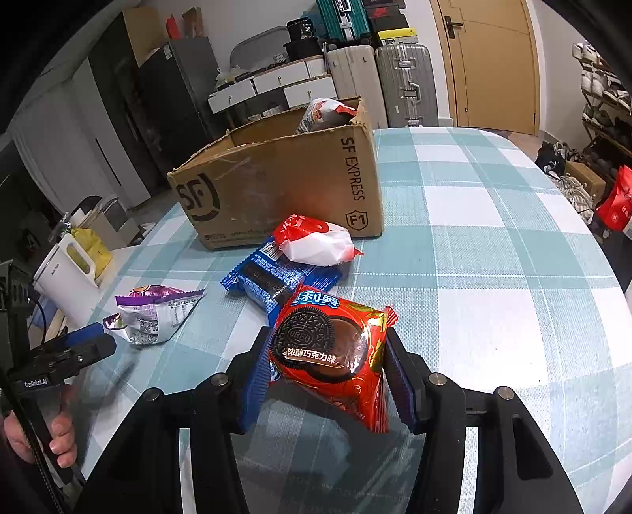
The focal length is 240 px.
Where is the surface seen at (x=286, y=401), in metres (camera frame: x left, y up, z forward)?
(0.027, -0.085, 0.143)

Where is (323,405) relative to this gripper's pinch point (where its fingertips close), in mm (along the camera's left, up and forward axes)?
(4, -47, 7)

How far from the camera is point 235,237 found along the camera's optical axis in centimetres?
25.8

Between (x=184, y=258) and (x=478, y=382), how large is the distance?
35.9 cm

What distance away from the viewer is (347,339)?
0.11 m

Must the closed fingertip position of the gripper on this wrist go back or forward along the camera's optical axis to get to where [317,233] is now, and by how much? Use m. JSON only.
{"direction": "forward", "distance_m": 0.049}

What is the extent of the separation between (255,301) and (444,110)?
242.0 cm

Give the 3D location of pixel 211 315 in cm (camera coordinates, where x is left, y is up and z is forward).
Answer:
(11.3, -4.1, 21.3)

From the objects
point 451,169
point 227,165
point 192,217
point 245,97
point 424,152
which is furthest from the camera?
point 245,97

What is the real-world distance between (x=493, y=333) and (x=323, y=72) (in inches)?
73.89

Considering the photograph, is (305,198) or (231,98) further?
(231,98)

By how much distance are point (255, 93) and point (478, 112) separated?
78.55 inches

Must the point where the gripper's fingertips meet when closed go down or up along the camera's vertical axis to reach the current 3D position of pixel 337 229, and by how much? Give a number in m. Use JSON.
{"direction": "up", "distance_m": 0.073}

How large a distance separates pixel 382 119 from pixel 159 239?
1.71 metres

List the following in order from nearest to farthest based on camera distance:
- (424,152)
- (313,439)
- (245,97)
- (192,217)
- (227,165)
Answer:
(313,439)
(227,165)
(192,217)
(424,152)
(245,97)

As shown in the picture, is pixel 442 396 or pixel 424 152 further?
pixel 424 152

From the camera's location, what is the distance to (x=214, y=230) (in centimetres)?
25.6

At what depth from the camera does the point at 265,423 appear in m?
0.14

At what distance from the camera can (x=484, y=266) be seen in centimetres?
17.5

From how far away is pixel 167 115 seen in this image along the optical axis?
1.58 meters

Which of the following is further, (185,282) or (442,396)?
(185,282)

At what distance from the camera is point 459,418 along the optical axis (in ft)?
0.18

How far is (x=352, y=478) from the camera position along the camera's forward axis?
0.331 feet

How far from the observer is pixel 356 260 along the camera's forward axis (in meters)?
0.22

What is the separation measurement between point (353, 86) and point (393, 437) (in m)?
1.87

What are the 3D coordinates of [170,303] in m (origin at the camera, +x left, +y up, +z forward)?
(0.151, -0.029, 0.197)

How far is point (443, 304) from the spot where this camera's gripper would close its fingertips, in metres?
0.09
